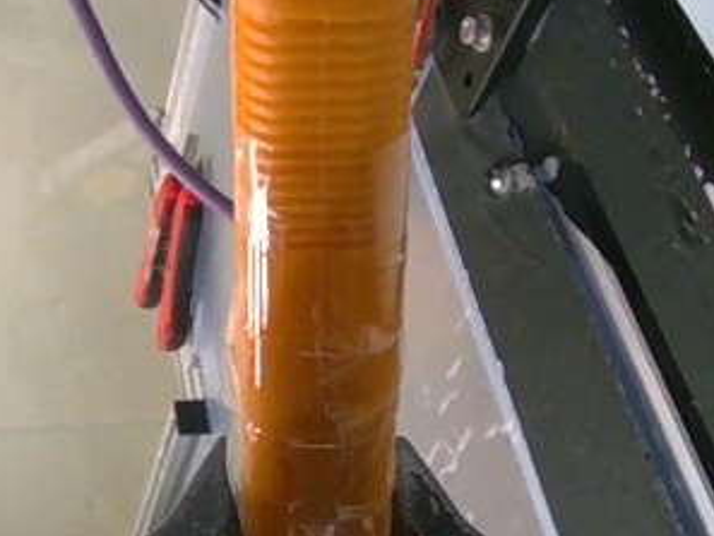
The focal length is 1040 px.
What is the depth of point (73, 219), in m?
1.391
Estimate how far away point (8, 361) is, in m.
1.518
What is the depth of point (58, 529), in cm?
178.6
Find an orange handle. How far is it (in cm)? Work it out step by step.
Pixel: (320, 231)
Edges: (237, 227), (405, 228)
Apparent span = √((405 − 237)² + (228 − 227)²) = 168 px
True span ≈ 1.5 cm
Distance = focal length × true span ÷ apparent span = 1040 × 1.5 ÷ 168 = 9.3 cm
